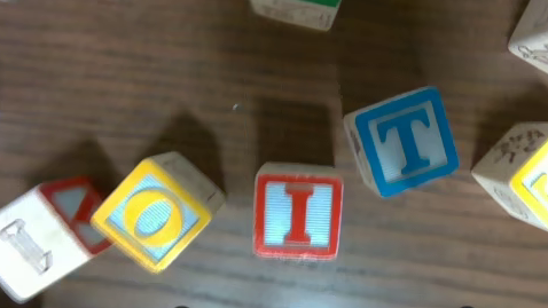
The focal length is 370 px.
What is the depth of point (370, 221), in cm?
16.2
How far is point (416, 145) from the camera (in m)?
0.126
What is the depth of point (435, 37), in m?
0.149
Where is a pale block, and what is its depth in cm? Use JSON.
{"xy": [155, 213], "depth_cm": 12.4}
